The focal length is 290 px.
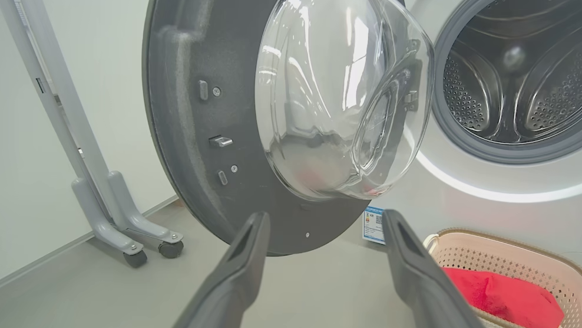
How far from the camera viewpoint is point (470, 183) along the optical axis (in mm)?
534

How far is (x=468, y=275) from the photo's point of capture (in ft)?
1.650

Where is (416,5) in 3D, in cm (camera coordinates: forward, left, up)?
(48.7, -21.4, 27.2)

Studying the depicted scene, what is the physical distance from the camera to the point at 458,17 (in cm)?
46.3

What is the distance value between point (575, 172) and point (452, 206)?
21.0 centimetres

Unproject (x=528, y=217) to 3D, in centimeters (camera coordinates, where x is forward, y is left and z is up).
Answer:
(48.3, -44.5, -9.8)

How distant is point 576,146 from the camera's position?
42.2 centimetres

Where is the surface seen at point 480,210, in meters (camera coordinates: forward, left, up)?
(0.525, -0.376, -0.090)

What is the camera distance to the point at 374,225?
654mm

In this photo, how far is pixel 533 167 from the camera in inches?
18.42

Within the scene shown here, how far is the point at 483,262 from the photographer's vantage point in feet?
1.706

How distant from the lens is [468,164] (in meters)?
0.525

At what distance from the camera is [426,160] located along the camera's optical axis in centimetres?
56.3
